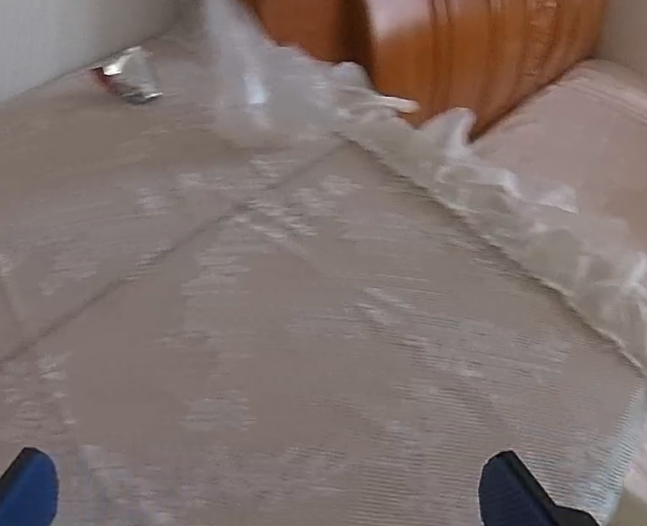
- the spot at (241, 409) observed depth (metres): 0.27
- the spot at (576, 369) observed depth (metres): 0.31
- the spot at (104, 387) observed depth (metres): 0.27
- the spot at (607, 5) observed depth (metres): 1.36
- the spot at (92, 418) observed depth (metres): 0.25
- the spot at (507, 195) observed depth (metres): 0.40
